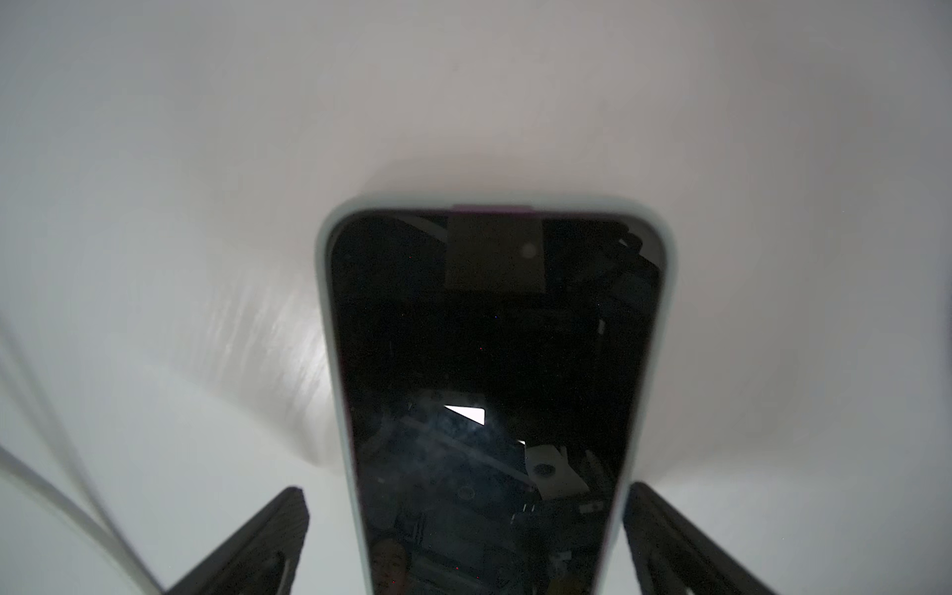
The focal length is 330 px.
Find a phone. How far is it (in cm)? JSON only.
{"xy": [494, 335], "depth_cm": 8.5}
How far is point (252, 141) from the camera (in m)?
0.07
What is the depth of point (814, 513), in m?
0.10
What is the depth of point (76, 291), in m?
0.09
